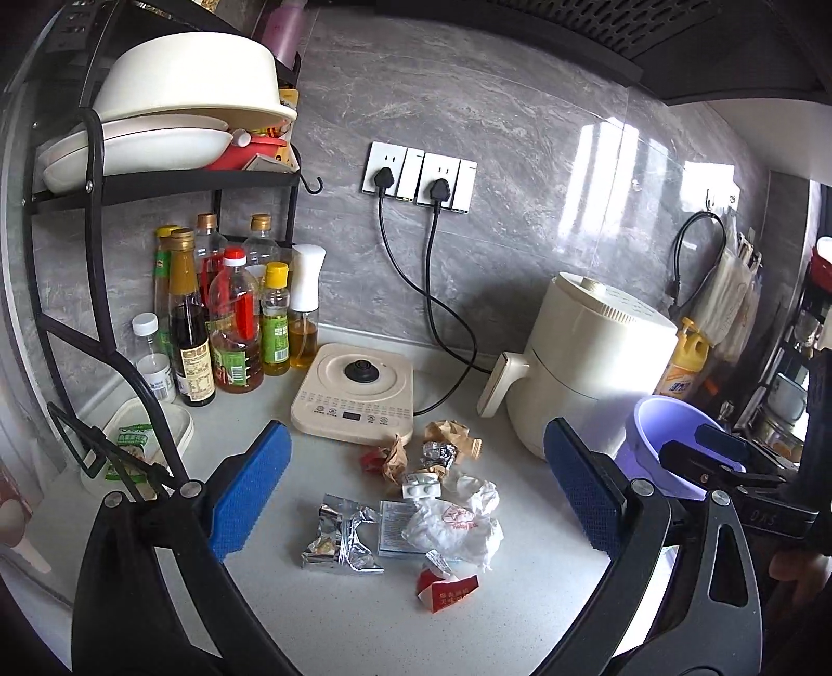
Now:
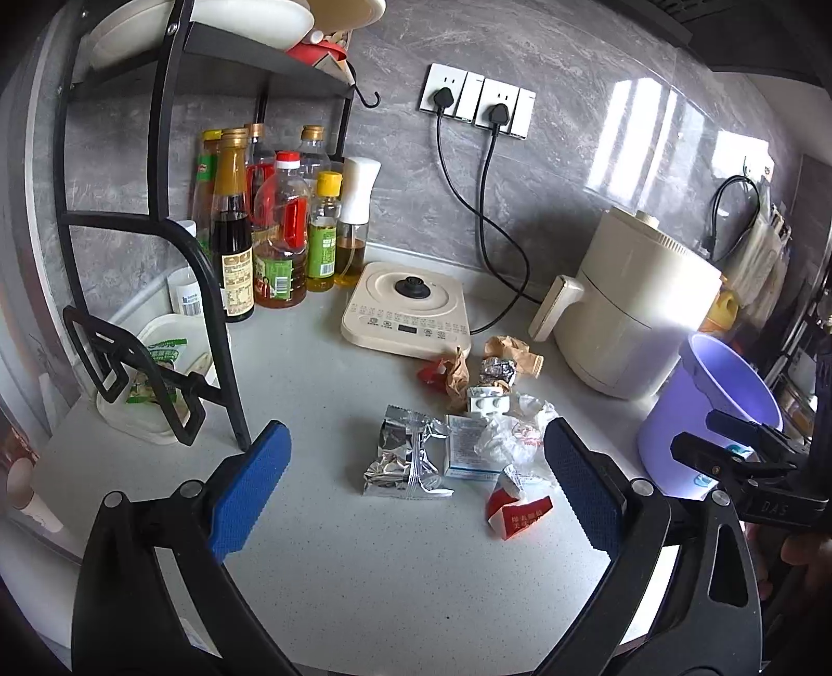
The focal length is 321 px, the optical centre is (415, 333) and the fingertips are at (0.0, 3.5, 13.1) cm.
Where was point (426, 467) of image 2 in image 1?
[359, 548]
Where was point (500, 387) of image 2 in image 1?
[435, 472]
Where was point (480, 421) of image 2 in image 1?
[413, 507]
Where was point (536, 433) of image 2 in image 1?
[469, 515]
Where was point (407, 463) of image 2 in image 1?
[336, 546]
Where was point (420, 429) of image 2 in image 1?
[352, 516]
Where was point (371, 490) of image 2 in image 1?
[309, 566]
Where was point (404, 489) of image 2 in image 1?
[335, 568]
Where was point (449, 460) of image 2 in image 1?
[379, 543]
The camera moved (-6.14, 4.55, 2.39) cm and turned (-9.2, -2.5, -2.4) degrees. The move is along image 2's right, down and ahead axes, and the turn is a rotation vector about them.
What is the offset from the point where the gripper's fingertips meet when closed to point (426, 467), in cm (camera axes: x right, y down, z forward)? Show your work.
Match in image 1: (359, 548)
Lens distortion: too large to triangulate
Depth: about 25.6 cm
Right of the camera: about 0.9 cm
Down from the camera: about 11.4 cm
Offset = (right, down, depth) - fingertips = (0.9, 11.4, 25.6) - (0.0, 3.5, 13.1) = (0.9, 7.9, 12.5) cm
Between the fingers? no
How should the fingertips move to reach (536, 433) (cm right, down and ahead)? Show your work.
Match in image 1: (469, 515)
Lens distortion: too large to triangulate
Depth: about 30.5 cm
Right of the camera: about 12.7 cm
Down from the camera: about 10.4 cm
Offset = (right, down, depth) - fingertips = (12.7, 10.4, 30.5) - (0.0, 3.5, 13.1) = (12.7, 6.9, 17.4) cm
Between the fingers? no
